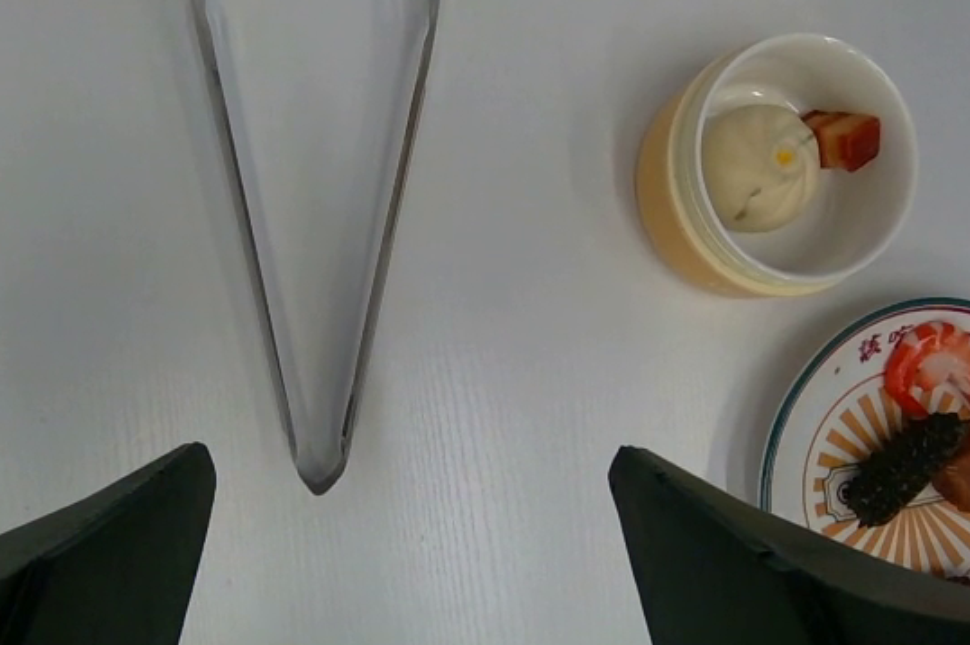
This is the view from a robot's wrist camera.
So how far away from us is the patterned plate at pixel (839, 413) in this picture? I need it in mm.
365

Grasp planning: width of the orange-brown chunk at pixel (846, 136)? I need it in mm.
26

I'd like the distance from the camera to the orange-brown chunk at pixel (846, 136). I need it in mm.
317

